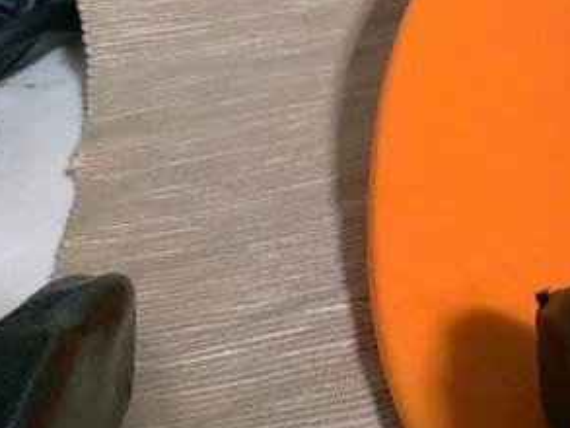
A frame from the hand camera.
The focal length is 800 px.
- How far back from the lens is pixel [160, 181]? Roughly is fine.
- Its depth is about 162 mm.
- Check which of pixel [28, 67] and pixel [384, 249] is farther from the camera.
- Looks like pixel [28, 67].
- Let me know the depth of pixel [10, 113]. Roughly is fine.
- 214 mm from the camera.
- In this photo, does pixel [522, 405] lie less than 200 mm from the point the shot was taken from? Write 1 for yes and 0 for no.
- 1
